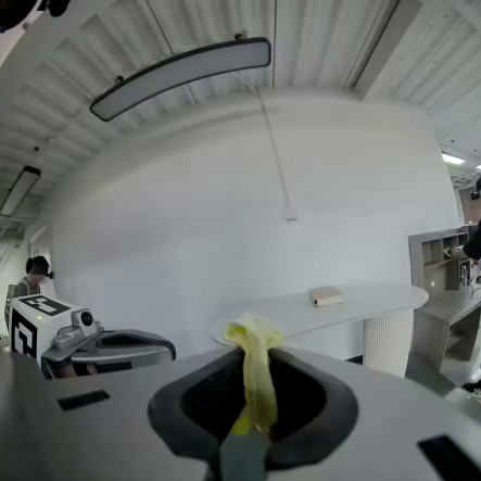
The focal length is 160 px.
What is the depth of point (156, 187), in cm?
116.2
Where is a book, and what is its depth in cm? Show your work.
Location: (327, 295)
Edge pixels: (309, 298), (341, 294)
Size in the image = √((341 - 309)² + (298 - 294)²) = 32 px
Physical size ≈ 17.7 cm
Depth = focal length × physical size / size in the image = 160 × 17.7 / 32 = 88.5 cm
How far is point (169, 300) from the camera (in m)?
1.21
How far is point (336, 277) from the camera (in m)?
1.15
